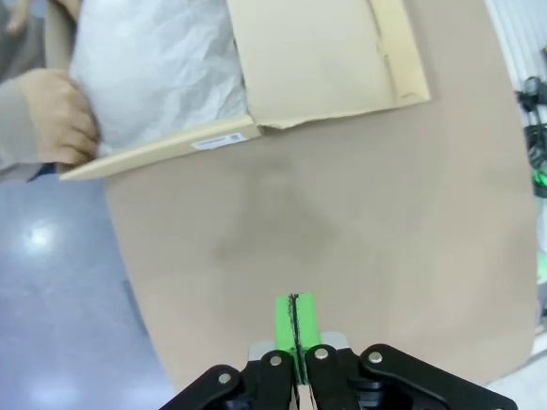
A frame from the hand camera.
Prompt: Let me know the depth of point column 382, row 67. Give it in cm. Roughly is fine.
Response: 40 cm

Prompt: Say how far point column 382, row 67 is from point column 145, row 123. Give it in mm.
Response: 295 mm

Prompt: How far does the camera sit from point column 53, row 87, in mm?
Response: 292 mm

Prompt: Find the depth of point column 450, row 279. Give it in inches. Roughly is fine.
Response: 17 in

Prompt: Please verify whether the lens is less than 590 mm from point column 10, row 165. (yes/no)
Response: yes

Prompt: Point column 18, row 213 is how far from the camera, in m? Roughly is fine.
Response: 1.32 m

